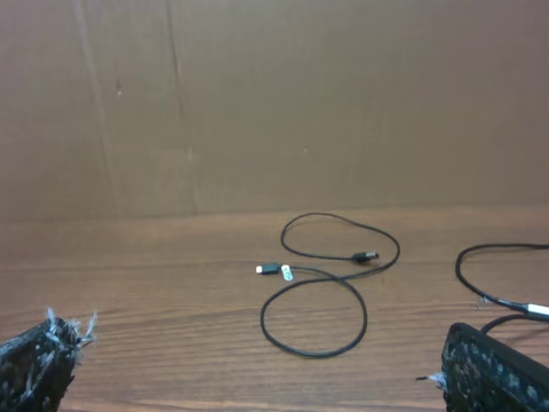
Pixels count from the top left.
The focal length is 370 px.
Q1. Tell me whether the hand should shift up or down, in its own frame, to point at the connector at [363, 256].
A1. down

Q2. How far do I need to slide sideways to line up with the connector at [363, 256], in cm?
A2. right by 12.5 cm

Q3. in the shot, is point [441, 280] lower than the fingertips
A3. no

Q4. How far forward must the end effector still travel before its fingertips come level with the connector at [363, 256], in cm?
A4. 33.8 cm

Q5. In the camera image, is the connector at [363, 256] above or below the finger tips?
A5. above

